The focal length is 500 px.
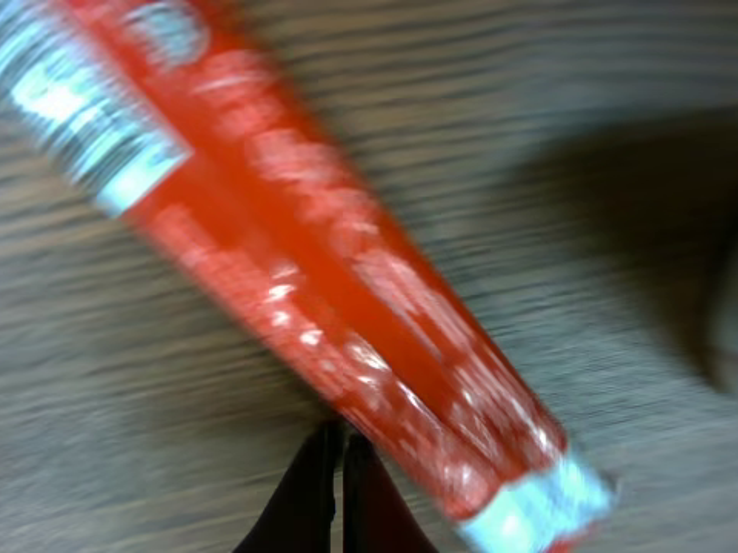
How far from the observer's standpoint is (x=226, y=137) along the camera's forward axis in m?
0.07

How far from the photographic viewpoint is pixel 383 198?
0.282 ft

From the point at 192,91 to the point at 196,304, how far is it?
0.04 meters

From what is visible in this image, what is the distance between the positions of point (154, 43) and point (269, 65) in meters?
0.02

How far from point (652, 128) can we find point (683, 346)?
49mm

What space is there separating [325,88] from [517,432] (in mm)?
71

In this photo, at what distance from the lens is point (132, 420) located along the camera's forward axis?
0.09 metres

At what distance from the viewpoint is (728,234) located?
0.348 feet

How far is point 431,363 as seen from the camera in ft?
0.29

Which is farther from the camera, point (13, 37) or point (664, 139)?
point (664, 139)

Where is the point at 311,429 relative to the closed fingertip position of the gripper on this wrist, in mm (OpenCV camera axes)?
(-5, -5, 2)

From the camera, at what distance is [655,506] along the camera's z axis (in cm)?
12.7

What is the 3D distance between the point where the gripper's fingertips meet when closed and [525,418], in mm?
36

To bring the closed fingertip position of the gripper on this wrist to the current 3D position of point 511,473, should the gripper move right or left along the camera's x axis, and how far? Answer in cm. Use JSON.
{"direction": "right", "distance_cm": 3.3}

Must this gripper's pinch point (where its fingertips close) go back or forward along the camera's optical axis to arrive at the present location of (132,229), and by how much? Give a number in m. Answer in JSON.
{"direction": "back", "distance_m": 0.017}

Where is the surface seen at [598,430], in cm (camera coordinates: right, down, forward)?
(5.1, 3.5, 11.4)

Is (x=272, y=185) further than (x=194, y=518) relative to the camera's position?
No

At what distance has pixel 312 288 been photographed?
0.257 ft

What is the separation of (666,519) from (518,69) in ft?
0.38

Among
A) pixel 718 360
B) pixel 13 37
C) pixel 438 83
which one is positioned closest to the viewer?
pixel 13 37

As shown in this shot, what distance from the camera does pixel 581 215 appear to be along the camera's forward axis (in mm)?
97

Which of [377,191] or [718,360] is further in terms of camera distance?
[718,360]

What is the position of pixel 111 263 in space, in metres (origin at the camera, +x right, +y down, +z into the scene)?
(-0.042, -0.002, 0.078)

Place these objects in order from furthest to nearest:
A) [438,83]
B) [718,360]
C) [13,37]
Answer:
1. [718,360]
2. [438,83]
3. [13,37]

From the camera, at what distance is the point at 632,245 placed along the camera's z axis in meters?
0.10

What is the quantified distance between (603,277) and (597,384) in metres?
0.03

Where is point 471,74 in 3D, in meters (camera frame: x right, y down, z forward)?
(0.017, -0.033, 0.083)
